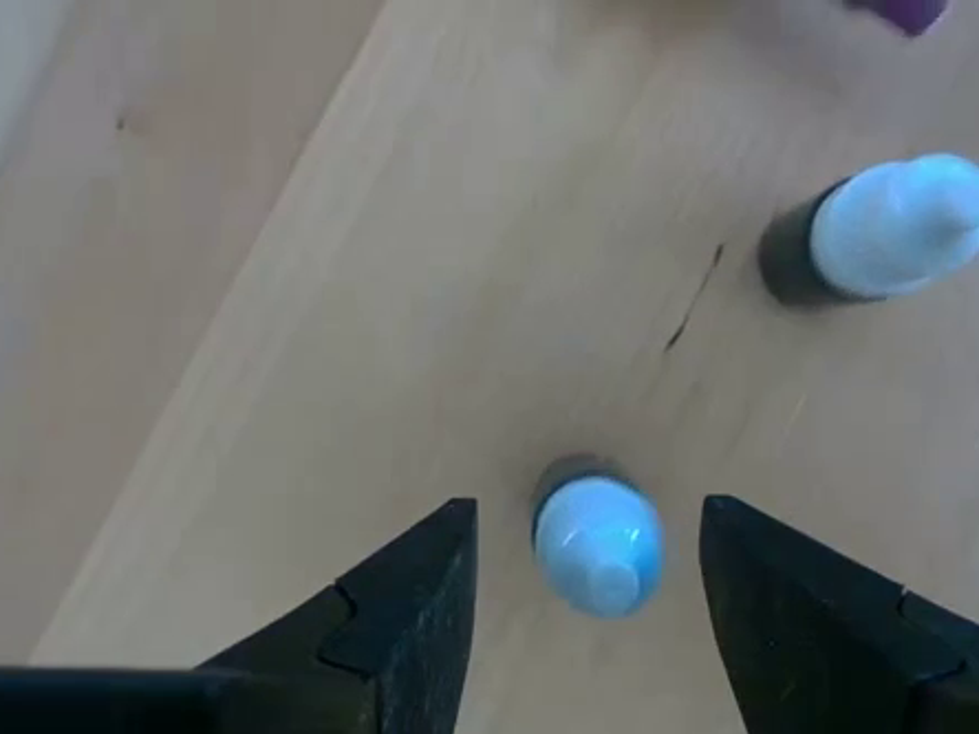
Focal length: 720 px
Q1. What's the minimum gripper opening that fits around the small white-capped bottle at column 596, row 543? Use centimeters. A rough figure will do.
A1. approx. 2 centimeters

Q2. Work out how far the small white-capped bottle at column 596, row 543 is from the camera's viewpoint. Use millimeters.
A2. approx. 95 millimeters

